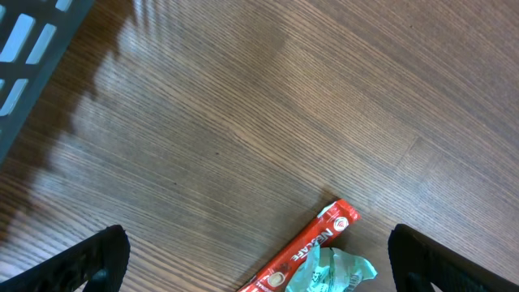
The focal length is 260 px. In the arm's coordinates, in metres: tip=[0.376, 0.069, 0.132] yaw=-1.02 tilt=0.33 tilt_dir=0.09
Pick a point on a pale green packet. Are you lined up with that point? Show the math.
Pale green packet: pixel (332, 272)
Going straight down, the gripper lands at: (235, 157)
Offset right in the picture ~ 0.080 m
Offset up in the picture ~ -0.093 m
Picture right, in the arm's axes = (cos(yaw), sin(yaw)) = (cos(-1.02), sin(-1.02)) = (0.523, -0.852)
Picture up, in the arm's axes = (-sin(yaw), cos(yaw)) = (0.852, 0.523)
Move = offset right * picture right + offset up * picture up = 0.080 * (0.523, -0.852) + (-0.093) * (0.852, 0.523) = (-0.037, -0.117) m
Goal = tip + move = (0.376, 0.069) + (-0.037, -0.117) = (0.339, -0.048) m
Length of the move = sqrt((-0.037)**2 + (-0.117)**2) = 0.123 m
Lined up (within 0.02 m)? 0.123 >= 0.02, so no
